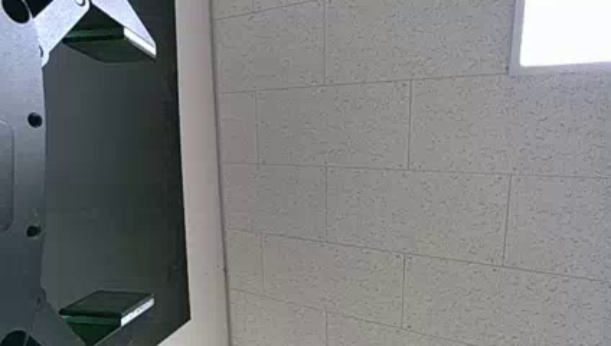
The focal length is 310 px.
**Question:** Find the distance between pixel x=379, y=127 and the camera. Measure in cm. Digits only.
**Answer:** 106.7

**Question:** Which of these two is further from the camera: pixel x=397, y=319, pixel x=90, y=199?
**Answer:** pixel x=397, y=319

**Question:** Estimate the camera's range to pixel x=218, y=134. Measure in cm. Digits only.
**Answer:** 134.0

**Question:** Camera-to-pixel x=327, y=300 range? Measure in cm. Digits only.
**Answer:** 125.3

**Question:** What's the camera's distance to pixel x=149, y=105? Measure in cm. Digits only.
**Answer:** 97.0

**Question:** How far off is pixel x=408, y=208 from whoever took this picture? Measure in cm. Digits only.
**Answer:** 107.0

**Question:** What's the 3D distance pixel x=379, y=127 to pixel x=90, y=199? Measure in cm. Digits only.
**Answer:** 89.8

